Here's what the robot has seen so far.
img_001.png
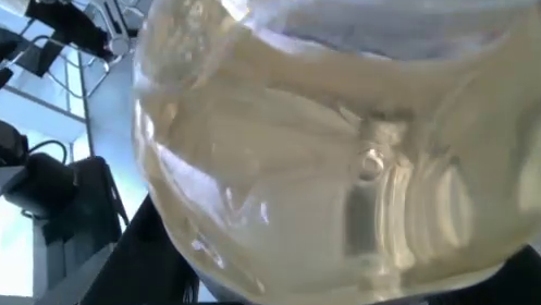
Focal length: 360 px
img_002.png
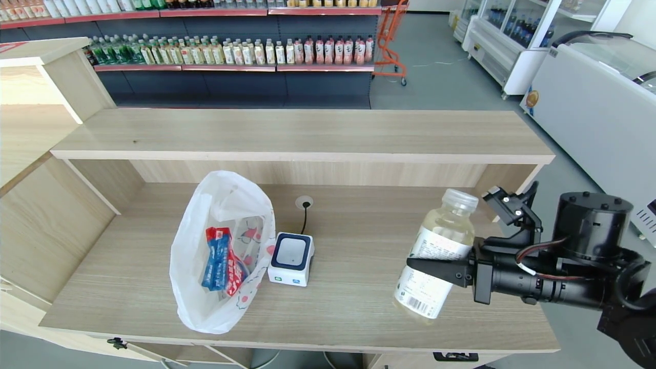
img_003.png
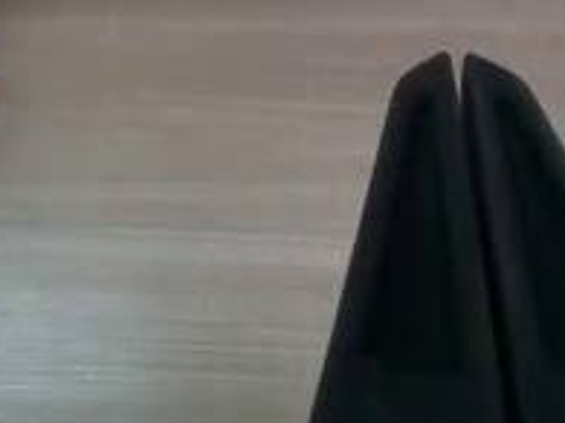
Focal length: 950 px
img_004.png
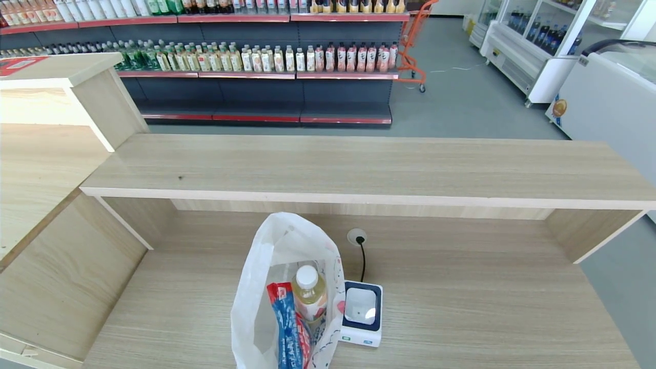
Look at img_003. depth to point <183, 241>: 44 cm
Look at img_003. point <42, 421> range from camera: 41 cm
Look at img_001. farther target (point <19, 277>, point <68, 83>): point <68, 83>
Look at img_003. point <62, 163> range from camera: 47 cm
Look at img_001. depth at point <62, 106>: 281 cm
